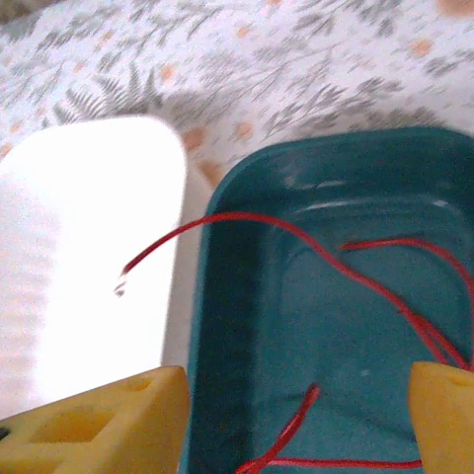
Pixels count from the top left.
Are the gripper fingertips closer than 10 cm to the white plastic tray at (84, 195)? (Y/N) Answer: N
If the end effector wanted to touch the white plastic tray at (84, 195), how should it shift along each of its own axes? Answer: 17.6 cm left; 3.3 cm down; 24.0 cm forward
